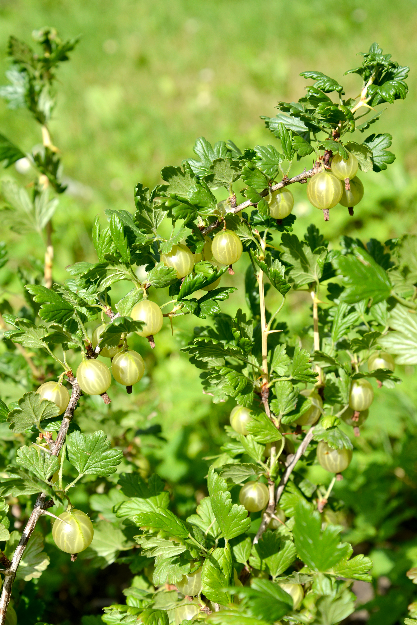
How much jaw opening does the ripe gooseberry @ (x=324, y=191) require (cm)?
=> Approx. 1.8 cm
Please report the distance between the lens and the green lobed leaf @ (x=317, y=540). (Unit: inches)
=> Approx. 11.6 in
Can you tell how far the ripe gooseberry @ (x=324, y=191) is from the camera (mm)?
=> Approx. 363 mm
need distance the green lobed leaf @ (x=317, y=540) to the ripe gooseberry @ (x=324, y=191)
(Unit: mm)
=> Approx. 172 mm
